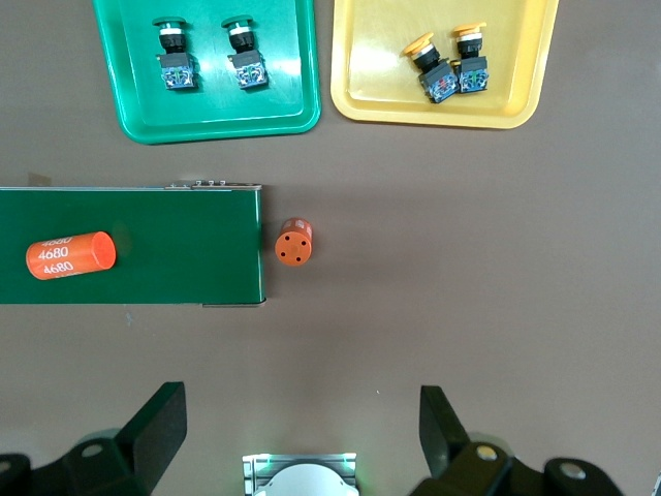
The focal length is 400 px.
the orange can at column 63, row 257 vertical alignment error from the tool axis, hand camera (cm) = up 1.5
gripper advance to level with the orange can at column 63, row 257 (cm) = 31.2
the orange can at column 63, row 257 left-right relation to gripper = left
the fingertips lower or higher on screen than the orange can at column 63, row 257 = lower
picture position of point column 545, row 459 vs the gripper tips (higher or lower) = lower
